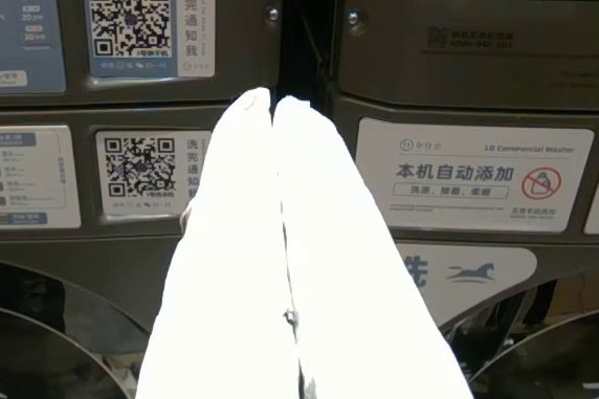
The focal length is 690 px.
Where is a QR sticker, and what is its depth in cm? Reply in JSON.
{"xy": [127, 1], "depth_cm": 52.9}
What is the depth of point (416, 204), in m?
0.612
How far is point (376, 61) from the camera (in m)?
0.556
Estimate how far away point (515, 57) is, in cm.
53.4
